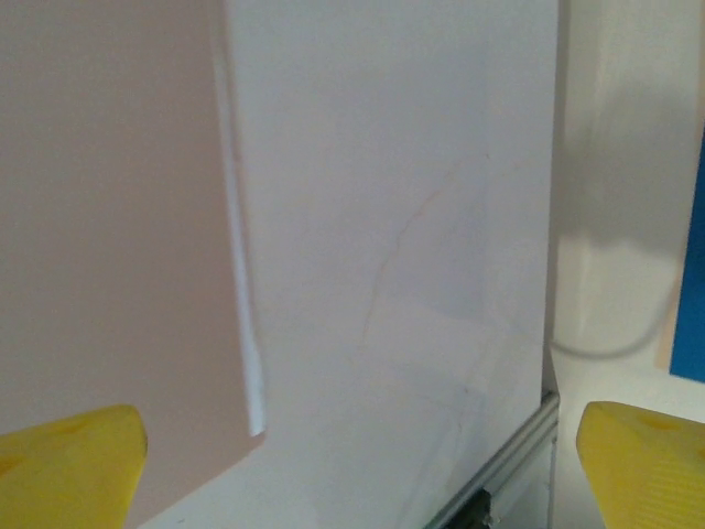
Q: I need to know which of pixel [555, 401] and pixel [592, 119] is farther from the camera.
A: pixel [555, 401]
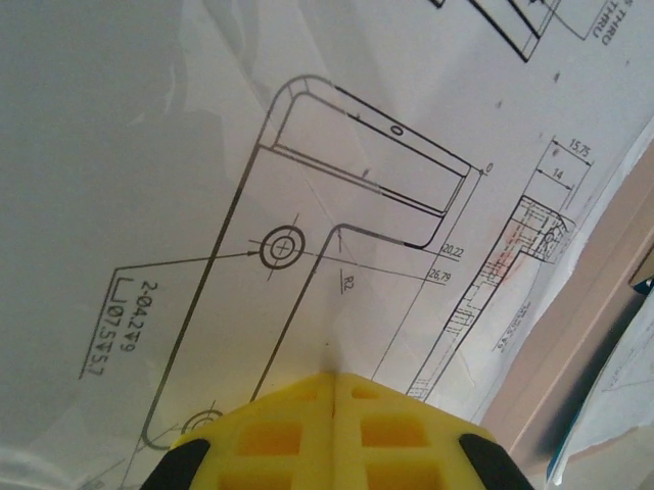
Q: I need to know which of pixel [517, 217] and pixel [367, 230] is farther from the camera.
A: pixel [517, 217]
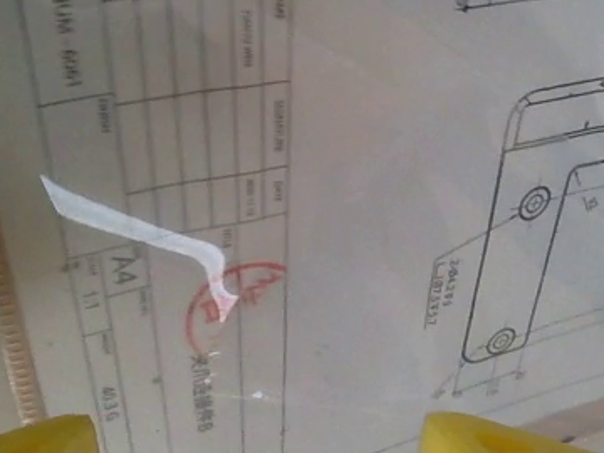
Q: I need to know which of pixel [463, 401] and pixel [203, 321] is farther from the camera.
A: pixel [463, 401]
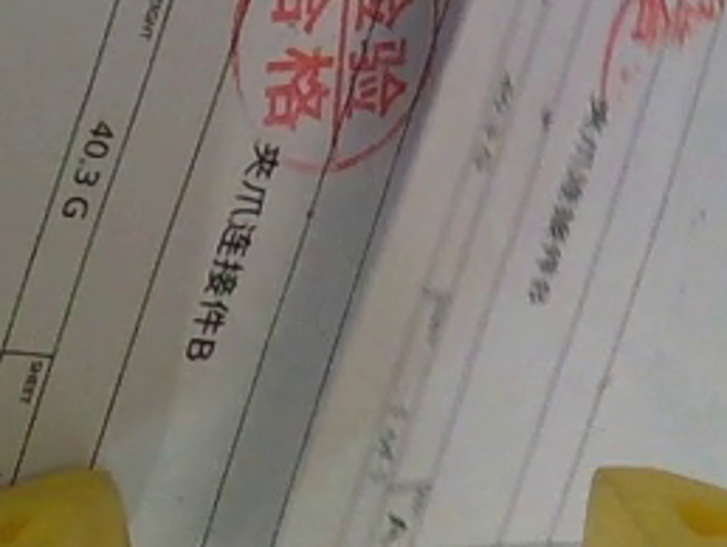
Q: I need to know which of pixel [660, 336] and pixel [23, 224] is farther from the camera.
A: pixel [660, 336]
